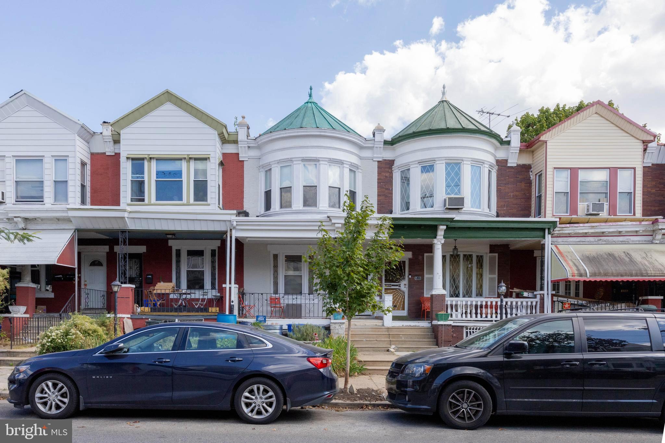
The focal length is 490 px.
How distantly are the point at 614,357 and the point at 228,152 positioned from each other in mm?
13466

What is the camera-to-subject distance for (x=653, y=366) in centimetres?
681

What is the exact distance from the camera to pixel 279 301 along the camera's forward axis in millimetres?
15344

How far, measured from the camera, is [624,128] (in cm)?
1656

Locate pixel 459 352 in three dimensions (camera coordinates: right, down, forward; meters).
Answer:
(1.87, 1.94, 7.29)

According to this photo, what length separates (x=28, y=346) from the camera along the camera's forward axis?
12266 mm

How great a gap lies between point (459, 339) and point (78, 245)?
41.6 ft

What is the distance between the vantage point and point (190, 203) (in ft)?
52.3

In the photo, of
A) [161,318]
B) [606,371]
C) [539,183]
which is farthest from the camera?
[539,183]

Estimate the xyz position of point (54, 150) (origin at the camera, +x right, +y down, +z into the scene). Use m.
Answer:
(-8.86, -2.25, 15.71)

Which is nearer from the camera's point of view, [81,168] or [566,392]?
[566,392]

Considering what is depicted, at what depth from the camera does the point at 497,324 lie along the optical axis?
801 centimetres

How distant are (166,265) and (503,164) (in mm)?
12263

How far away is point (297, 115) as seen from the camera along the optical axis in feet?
56.9

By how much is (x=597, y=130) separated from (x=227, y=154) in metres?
12.7

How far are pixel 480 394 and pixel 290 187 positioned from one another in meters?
10.6

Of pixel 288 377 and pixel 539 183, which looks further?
pixel 539 183

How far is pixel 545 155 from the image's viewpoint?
1658cm

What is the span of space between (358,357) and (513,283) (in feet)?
25.2

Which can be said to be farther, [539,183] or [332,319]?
[539,183]

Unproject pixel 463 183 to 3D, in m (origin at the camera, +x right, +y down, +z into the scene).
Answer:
(4.33, -1.24, 16.25)

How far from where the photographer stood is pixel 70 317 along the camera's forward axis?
42.7 ft

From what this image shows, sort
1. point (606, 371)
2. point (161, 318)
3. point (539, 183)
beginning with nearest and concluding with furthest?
point (606, 371), point (161, 318), point (539, 183)
